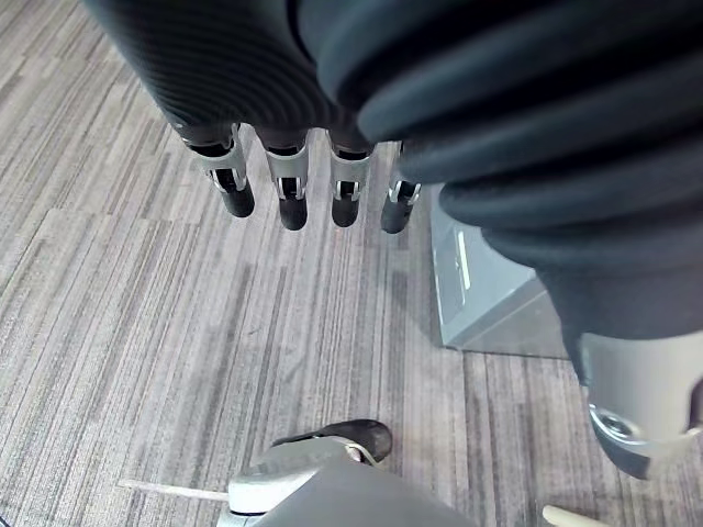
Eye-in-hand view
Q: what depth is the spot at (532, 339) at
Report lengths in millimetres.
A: ~520 millimetres
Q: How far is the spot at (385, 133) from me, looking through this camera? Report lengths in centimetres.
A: ~7.6 centimetres
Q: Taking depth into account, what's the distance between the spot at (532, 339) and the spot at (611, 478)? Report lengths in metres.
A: ~0.254 metres
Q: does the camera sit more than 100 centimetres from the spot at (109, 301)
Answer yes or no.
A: no
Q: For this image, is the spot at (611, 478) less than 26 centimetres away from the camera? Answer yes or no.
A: no
